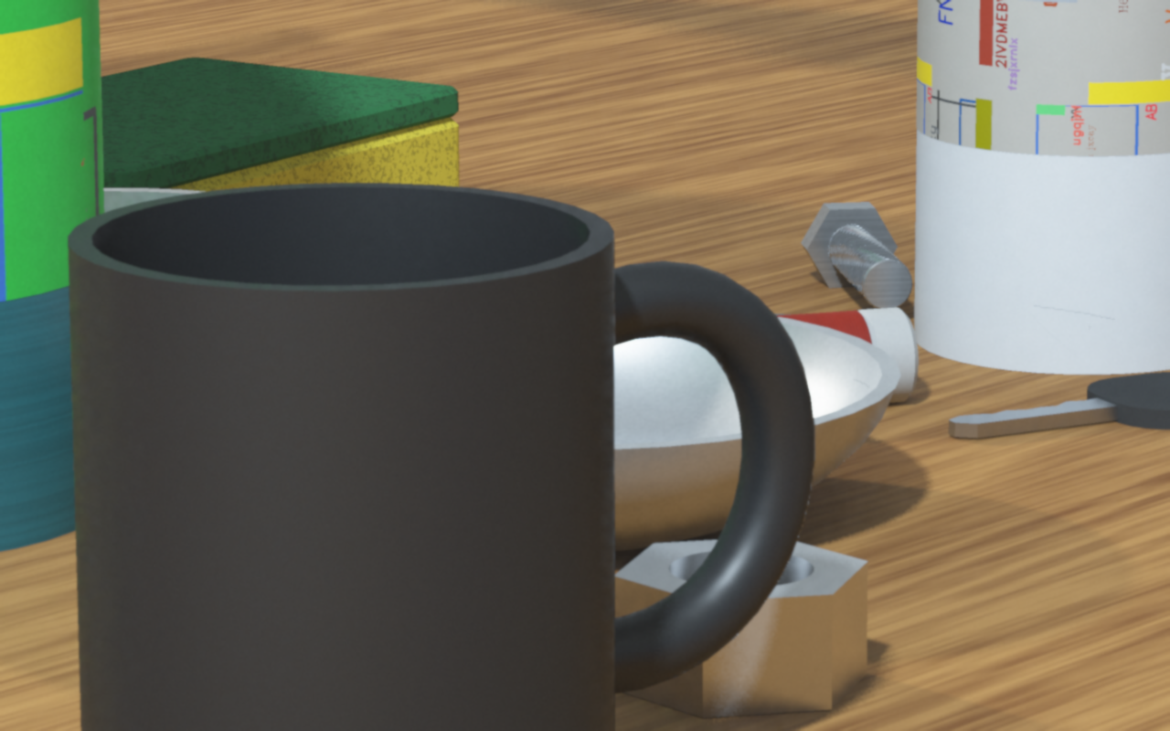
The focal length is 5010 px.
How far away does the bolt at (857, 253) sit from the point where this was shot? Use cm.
~95.3 centimeters
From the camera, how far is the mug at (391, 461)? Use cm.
~59.8 centimeters
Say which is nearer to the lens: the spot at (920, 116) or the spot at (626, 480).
the spot at (626, 480)
